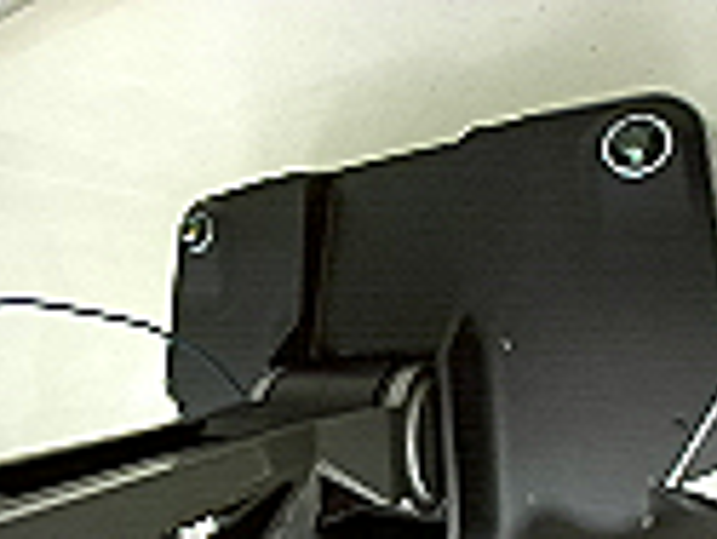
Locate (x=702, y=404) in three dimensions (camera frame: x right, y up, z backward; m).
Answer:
(0.263, -0.104, -0.377)

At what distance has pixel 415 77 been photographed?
2.818 ft

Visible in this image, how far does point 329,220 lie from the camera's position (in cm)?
63.7

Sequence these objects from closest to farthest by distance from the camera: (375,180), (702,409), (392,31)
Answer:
(702,409), (375,180), (392,31)

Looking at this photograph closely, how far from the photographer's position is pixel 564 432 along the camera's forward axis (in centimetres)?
42.3

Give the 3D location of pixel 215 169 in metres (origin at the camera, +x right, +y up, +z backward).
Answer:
(-0.293, 0.207, -1.095)

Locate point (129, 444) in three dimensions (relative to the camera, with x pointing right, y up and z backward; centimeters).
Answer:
(-15.0, -11.5, -35.4)

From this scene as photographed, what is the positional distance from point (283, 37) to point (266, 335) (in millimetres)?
662

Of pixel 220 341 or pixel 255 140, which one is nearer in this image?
pixel 220 341

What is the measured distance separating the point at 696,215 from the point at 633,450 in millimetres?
196

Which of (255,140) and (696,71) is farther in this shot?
(255,140)

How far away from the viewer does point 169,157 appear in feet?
3.867

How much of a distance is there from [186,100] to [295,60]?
302 mm

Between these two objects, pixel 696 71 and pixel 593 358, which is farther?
pixel 696 71

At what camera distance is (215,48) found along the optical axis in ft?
3.673

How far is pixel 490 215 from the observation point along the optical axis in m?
0.477

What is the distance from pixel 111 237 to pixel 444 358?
1067mm

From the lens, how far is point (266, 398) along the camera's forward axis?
473mm

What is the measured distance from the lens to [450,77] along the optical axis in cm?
82.7

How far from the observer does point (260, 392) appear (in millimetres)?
483

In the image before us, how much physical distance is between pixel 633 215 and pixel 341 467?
1.023 ft

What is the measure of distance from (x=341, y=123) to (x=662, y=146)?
61.3 cm

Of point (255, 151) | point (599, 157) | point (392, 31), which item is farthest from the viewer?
point (255, 151)
